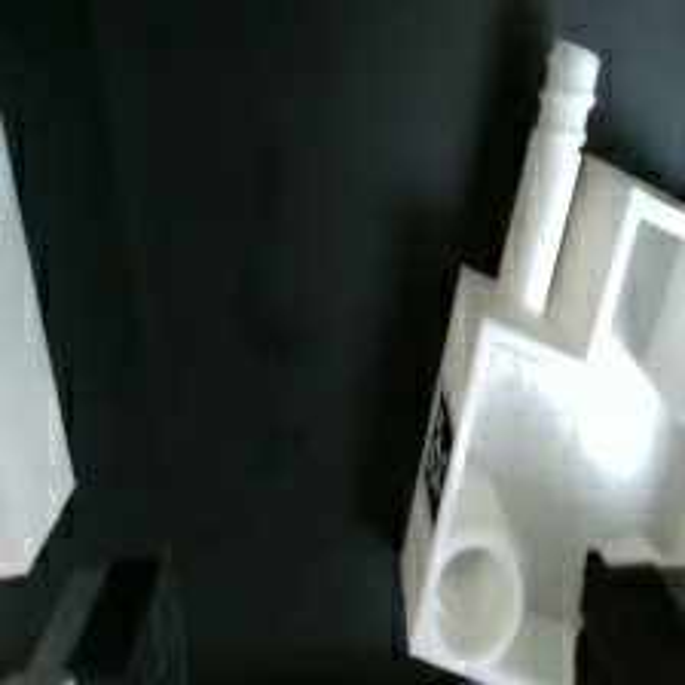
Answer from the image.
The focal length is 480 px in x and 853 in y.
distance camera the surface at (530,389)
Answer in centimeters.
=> 17.9 centimeters.
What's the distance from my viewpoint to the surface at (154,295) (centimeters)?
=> 17.1 centimeters.
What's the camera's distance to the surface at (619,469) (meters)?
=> 0.187 meters.
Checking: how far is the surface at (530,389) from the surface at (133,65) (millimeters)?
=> 151 millimeters.
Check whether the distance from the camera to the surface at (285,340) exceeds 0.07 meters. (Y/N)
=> Y.
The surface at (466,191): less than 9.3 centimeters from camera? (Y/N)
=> N.
